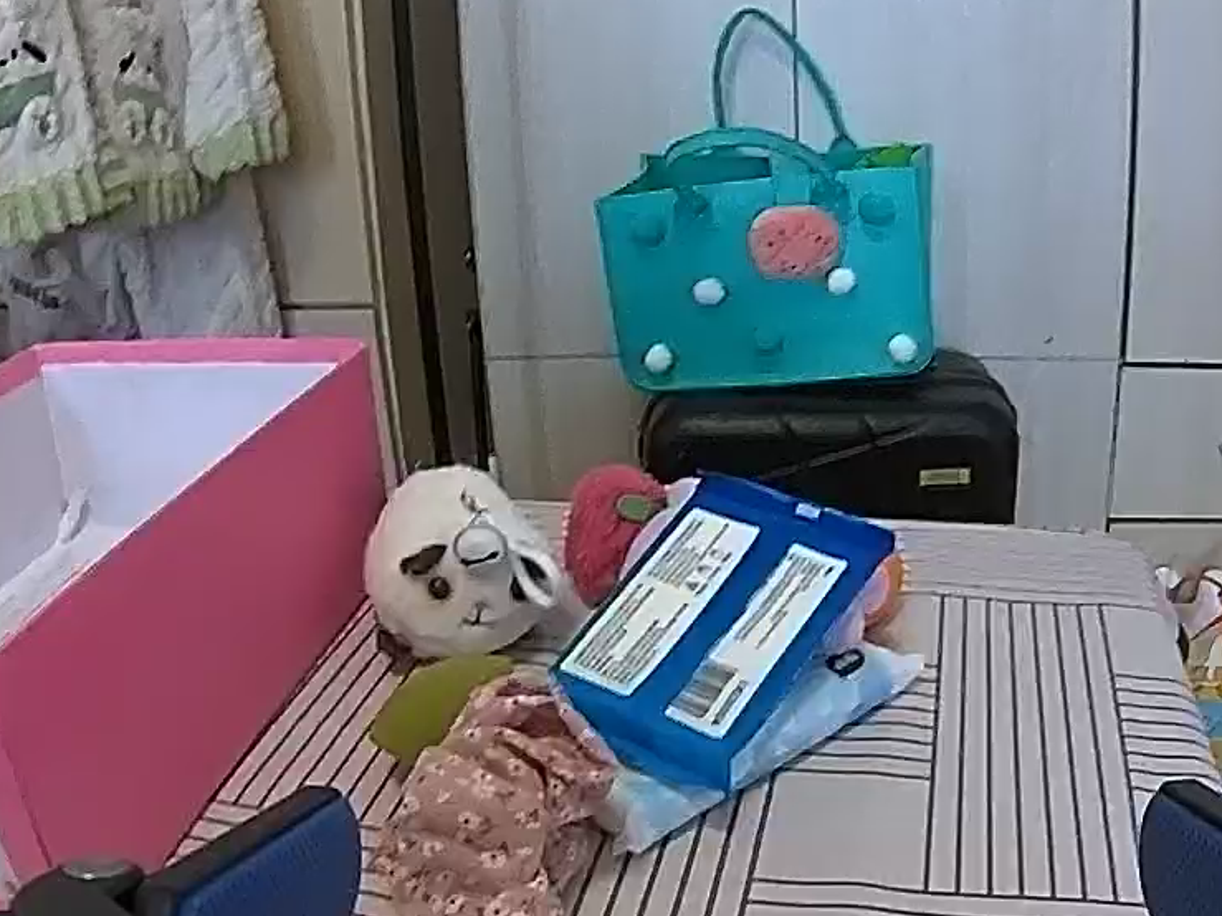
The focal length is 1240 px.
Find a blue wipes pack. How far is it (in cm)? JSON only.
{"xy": [720, 624], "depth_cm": 41.6}
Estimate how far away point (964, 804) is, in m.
0.394
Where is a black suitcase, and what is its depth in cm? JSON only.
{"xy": [835, 434], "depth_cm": 107.2}
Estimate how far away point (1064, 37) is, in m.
1.110
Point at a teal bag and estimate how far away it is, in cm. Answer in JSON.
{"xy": [769, 260], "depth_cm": 103.6}
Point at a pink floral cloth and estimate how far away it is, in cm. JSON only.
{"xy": [488, 863], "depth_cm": 31.1}
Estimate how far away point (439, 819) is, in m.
0.307
